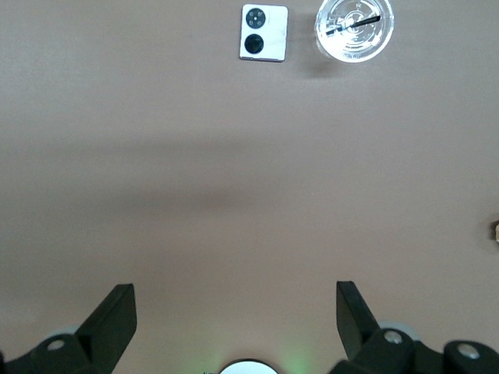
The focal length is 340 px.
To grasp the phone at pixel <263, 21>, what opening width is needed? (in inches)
3.0
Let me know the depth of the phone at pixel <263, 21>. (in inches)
21.9
